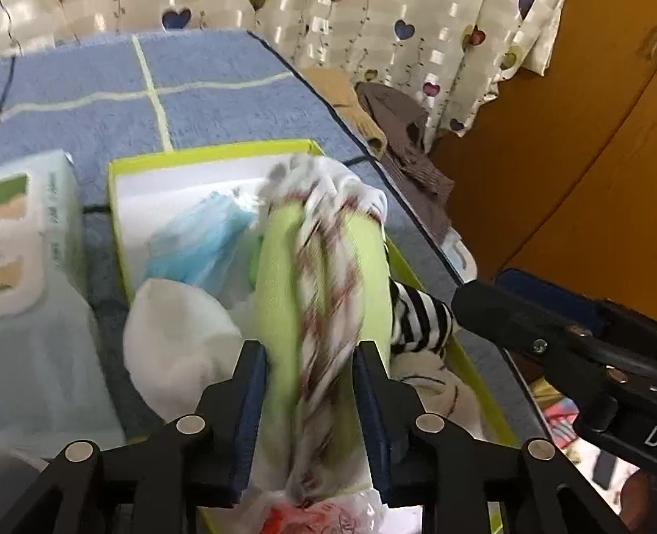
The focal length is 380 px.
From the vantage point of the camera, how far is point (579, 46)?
23.42 inches

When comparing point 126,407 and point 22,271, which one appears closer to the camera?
point 22,271

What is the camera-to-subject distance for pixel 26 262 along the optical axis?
0.111 meters

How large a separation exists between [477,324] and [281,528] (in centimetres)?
11.1

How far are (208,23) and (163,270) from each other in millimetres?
519

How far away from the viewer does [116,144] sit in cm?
25.5

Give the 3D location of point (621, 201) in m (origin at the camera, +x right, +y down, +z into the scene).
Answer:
(0.655, -0.139, 0.635)

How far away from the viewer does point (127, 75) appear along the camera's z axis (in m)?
0.323

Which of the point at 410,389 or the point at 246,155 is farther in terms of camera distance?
the point at 246,155

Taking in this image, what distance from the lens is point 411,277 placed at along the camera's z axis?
224 mm

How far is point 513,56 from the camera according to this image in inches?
26.87

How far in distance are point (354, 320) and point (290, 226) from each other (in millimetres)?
40

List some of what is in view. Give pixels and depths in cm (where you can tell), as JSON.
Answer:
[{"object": "lime-rimmed white box", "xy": [211, 152], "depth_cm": 24.0}, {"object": "wooden wardrobe", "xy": [644, 62]}, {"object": "blue mask", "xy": [199, 245], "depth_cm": 17.4}, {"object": "black-and-white striped cloth", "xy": [421, 321], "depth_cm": 19.2}, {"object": "red-printed plastic bag", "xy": [327, 532], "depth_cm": 12.4}, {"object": "white sock", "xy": [177, 343], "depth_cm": 12.3}]

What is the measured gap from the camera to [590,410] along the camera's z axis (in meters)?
0.076

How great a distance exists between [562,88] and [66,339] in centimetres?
95.6

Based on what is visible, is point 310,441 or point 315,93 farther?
point 315,93

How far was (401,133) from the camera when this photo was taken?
767 mm

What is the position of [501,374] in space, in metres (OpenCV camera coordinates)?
(0.120, 0.074, 0.233)
